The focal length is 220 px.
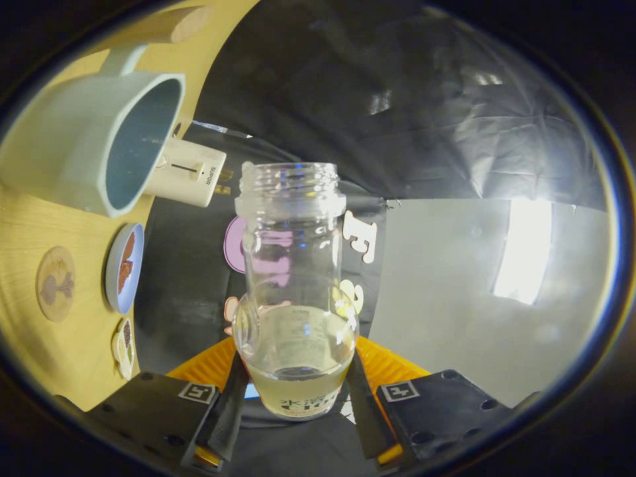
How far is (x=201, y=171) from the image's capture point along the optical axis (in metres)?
0.342

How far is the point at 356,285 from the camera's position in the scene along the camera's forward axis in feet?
4.445

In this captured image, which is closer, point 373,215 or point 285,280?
point 285,280

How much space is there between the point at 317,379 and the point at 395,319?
176.1cm

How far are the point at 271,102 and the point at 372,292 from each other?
4.748 ft

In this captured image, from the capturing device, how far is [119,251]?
0.229 meters

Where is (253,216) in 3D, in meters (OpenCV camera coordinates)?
(-0.024, -0.010, 0.077)

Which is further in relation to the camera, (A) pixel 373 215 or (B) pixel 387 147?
(A) pixel 373 215

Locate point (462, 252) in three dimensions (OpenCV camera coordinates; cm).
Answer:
(105.7, 10.5, 133.6)

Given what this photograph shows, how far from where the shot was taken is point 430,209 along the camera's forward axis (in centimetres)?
155.5

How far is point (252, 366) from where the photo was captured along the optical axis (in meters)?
0.085

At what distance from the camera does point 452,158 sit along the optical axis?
78.8 cm

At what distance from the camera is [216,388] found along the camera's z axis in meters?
0.063

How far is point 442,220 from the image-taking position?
147.4cm

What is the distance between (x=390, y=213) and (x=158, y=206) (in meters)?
1.695

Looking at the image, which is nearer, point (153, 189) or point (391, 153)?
point (153, 189)

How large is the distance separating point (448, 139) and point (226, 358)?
0.969 meters

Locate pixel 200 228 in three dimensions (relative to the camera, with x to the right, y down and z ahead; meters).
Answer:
(-0.449, -0.046, 0.748)

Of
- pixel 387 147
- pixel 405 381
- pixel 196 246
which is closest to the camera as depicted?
pixel 405 381

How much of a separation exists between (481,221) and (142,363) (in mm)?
2122

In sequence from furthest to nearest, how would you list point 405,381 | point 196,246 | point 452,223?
point 452,223, point 196,246, point 405,381

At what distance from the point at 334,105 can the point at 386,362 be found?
811mm

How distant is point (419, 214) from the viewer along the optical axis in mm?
1624
